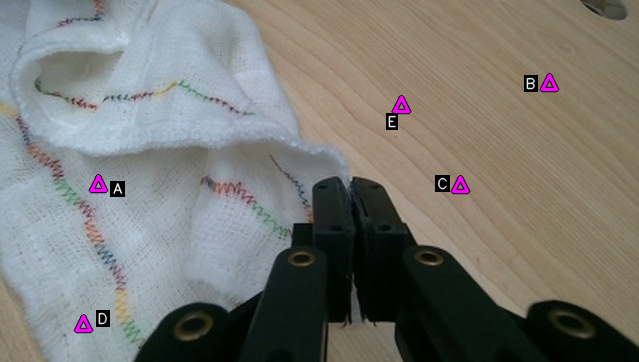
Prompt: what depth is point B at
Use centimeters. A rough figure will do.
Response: 23 cm.

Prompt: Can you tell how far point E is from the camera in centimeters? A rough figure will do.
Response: Estimated at 20 cm.

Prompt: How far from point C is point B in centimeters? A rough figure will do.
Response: Estimated: 12 cm.

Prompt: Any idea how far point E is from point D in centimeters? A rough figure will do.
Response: Close to 18 cm.

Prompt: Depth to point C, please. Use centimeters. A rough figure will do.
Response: It's roughly 18 cm from the lens.

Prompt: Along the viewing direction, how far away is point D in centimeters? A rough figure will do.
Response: Close to 9 cm.

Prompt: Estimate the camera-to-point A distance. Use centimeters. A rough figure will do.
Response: Somewhere near 13 cm.

